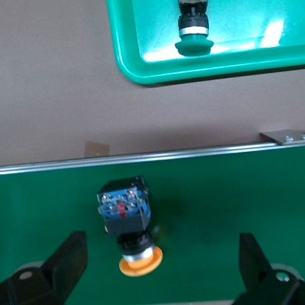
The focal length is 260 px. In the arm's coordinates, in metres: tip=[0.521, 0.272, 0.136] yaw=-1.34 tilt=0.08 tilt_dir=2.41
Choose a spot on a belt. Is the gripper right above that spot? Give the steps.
Belt: at (194, 224)
Going straight down, the gripper lands at: (174, 199)
Gap right in the picture ≈ 0.018 m
Gap up in the picture ≈ -0.025 m
Picture right, in the arm's axes = (cos(yaw), sin(yaw)) = (cos(-1.34), sin(-1.34)) = (0.229, -0.973)
Picture up, in the arm's axes = (-sin(yaw), cos(yaw)) = (0.973, 0.229)
Move = gap right × picture right + gap up × picture up = 0.018 × (0.229, -0.973) + (-0.025) × (0.973, 0.229) = (-0.020, -0.023) m
Goal = tip + move = (0.521, 0.272) + (-0.020, -0.023) = (0.501, 0.249) m
Distance to move = √((-0.020)² + (-0.023)²) = 0.030 m
Lined up (within 0.02 m)? 0.030 ≥ 0.02, so no
